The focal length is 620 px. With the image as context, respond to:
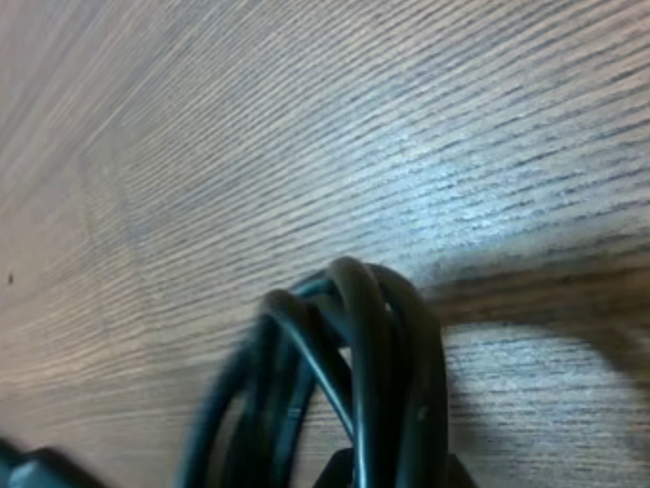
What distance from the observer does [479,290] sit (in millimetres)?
131

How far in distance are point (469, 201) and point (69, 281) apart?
236 mm

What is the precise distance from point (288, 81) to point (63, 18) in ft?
0.565

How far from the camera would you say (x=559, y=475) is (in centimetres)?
11.8

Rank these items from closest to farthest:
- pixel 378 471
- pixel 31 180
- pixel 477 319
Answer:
pixel 378 471
pixel 477 319
pixel 31 180

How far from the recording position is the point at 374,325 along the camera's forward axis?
86mm

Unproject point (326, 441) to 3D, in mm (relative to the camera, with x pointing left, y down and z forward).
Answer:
(-1, 55, 171)

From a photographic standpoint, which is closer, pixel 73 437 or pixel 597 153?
pixel 597 153

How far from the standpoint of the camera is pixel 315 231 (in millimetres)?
171

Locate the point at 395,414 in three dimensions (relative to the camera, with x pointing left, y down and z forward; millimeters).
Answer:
(-9, 22, 79)

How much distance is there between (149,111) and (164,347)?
89 mm

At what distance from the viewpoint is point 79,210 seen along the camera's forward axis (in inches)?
11.73

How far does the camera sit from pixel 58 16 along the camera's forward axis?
30.5 centimetres

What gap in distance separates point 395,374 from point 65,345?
0.276 meters

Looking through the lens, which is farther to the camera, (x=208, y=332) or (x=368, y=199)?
(x=208, y=332)

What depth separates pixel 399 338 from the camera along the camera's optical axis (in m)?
0.087

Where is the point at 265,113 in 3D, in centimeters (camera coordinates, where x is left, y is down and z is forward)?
(1.7, -3.8, 18.6)

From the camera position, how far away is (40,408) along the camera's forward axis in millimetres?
355

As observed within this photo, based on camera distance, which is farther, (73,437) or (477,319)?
(73,437)

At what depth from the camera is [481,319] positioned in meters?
0.131

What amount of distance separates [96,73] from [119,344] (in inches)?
4.51

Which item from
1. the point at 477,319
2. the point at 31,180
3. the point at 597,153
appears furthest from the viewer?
the point at 31,180

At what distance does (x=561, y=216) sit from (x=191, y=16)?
0.498ft
